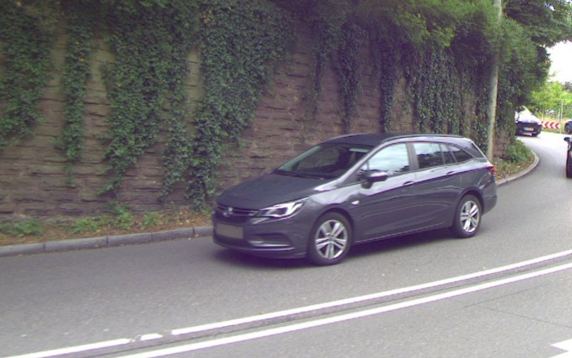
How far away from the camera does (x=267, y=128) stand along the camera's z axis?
36.4 feet

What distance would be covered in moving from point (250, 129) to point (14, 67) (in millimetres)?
3744

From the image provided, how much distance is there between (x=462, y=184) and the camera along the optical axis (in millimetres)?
8734

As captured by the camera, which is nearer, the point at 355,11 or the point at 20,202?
the point at 20,202

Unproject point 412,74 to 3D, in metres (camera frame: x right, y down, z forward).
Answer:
(2.83, -2.24, 13.46)

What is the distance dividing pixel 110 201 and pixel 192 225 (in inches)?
49.0

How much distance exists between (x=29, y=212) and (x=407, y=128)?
786 cm

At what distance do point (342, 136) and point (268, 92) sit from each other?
75.3 inches

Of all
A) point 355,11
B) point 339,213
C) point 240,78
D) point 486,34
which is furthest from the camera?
point 486,34

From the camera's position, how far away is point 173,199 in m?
10.1

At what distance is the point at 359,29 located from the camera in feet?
40.1

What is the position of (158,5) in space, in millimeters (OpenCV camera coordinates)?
(-1994, -2638, 9864)

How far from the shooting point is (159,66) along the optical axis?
986 centimetres

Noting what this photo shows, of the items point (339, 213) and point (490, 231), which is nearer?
point (339, 213)

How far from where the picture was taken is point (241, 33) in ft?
34.8

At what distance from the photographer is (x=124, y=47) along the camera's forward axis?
380 inches

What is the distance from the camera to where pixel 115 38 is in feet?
31.4

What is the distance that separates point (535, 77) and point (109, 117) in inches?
557

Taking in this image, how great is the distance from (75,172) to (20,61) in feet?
5.55

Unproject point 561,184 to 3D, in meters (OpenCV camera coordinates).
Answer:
(6.56, 0.14, 14.19)

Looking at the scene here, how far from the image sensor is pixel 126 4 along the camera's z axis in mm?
9549

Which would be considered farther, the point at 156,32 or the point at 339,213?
the point at 156,32

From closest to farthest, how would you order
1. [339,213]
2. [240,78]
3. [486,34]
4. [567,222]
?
[339,213], [567,222], [240,78], [486,34]
